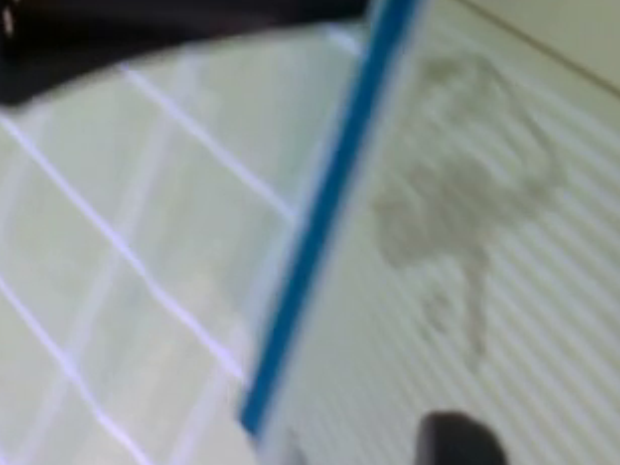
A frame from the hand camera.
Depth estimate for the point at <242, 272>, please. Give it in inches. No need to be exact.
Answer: Approx. 11 inches
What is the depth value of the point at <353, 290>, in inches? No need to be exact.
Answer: Approx. 10 inches
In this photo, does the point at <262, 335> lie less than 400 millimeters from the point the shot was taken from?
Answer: Yes
